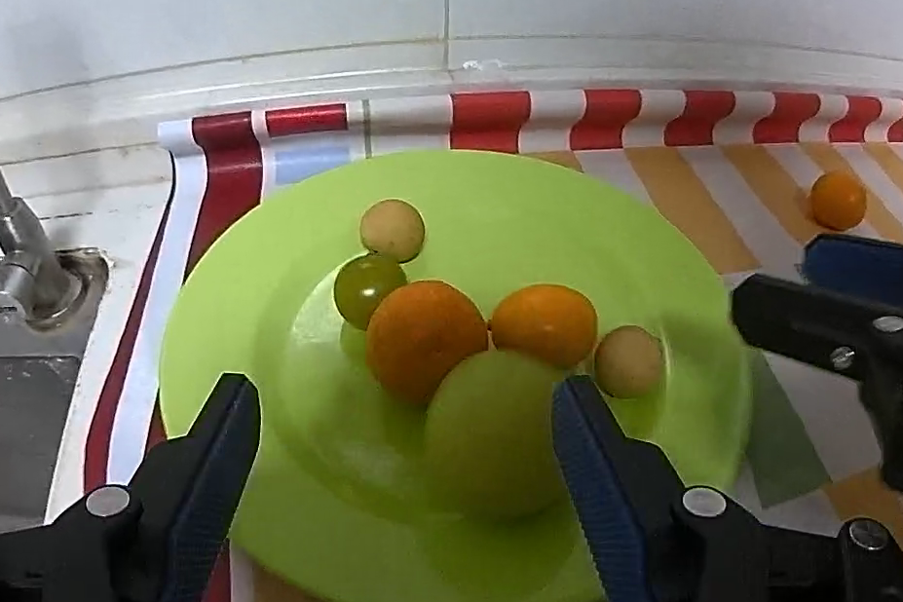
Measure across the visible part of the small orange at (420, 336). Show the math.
Actual size ≈ 4.0 cm
Edge pixels: (375, 377), (465, 296)
Size in pixels = sqrt((465 - 375)^2 + (377 - 296)^2) = 121 px
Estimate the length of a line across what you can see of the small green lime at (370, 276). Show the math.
Actual size ≈ 2.8 cm
Edge pixels: (340, 313), (388, 257)
Size in pixels = sqrt((388 - 340)^2 + (313 - 257)^2) = 74 px
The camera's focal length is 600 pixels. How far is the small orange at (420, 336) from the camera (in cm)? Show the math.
Distance from the camera = focal length * actual size / size in pixels = 600 * 4.0 / 121 = 19.8 cm
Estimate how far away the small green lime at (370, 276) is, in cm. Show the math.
Distance from the camera = focal length * actual size / size in pixels = 600 * 2.8 / 74 = 22.7 cm
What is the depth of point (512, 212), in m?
0.275
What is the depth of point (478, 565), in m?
0.151
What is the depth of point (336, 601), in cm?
13.9
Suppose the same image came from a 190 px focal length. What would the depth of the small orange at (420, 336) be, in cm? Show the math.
Distance from the camera = focal length * actual size / size in pixels = 190 * 4.0 / 121 = 6.3 cm
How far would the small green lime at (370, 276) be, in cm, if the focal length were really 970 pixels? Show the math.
Distance from the camera = focal length * actual size / size in pixels = 970 * 2.8 / 74 = 36.7 cm
